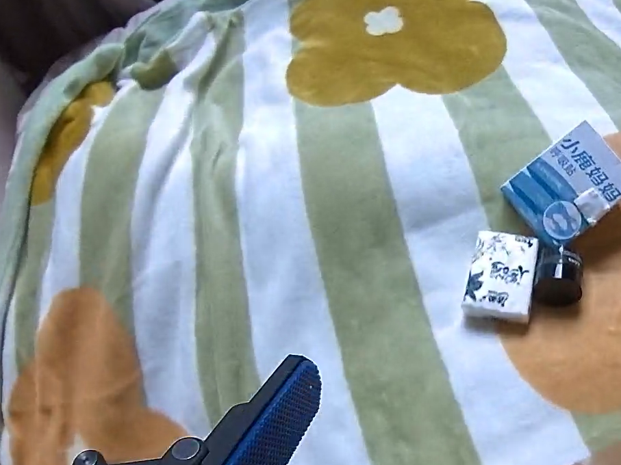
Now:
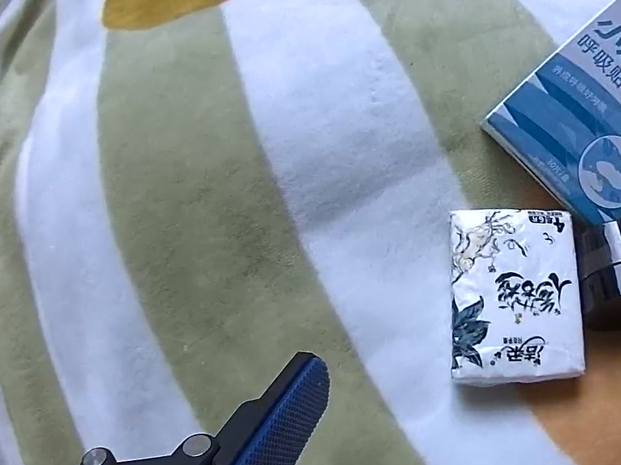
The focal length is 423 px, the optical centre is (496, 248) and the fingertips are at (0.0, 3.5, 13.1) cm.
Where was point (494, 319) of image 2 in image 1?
[486, 281]
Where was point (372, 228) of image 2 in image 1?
[440, 235]
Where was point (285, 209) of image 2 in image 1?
[398, 218]
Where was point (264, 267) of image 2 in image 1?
[383, 243]
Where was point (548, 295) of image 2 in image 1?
[515, 275]
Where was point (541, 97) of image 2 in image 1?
[527, 179]
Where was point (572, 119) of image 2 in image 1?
[542, 191]
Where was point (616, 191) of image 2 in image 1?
[563, 230]
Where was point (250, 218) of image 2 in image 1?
[379, 219]
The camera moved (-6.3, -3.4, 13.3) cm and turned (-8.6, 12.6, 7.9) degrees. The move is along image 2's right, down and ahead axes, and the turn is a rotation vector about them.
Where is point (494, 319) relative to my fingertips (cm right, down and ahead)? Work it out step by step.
In image 1: (486, 281)
Lens distortion: small
Without the rotation = (486, 281) rotated by (8.6, -12.6, -7.9) degrees = (391, 225)
Parallax in x = 391 − 494 = -103 px
Pixels from centre = 391 − 496 = -105 px
Depth = (focal length × move right − pixels from centre × move ahead) ÷ parallax = (423 × (-6.3) − (-105) × 13.3) ÷ (-103) = (-2664.9 − (-1396.5)) ÷ (-103) = -1268.4 ÷ (-103) = 12.3 cm
Right of the camera = (x − centre x) × depth ÷ focal length = (494 − 496) × 12.3 ÷ 423 = -0.1 cm
Down from the camera = (y − centre y) × depth ÷ focal length = (319 − 248) × 12.3 ÷ 423 = 2.1 cm
From the fingertips = (right, down, depth) − fingertips = (-0.1, 2.1, 12.3) − (0.0, 3.5, 13.1) = (-0.1, -1.4, -0.8) cm
Would the fingertips close on that exact spot? maybe
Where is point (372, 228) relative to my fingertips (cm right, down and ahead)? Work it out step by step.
In image 1: (440, 235)
Lens distortion: small
Without the rotation = (440, 235) rotated by (8.6, -12.6, -7.9) degrees = (333, 183)
Parallax in y = 183 − 228 = -45 px
Pixels from centre = 183 − 248 = -65 px
Depth = (focal length × move down − pixels from centre × move ahead) ÷ parallax = (423 × (-3.4) − (-65) × 13.3) ÷ (-45) = (-1438.2 − (-864.5)) ÷ (-45) = -573.7 ÷ (-45) = 12.7 cm
Right of the camera ≈ -3.9 cm
Down from the camera ≈ -0.7 cm
From the fingertips = (right, down, depth) − fingertips = (-3.9, -0.7, 12.7) − (0.0, 3.5, 13.1) = (-3.9, -4.2, -0.4) cm
Would the fingertips close on that exact spot? no
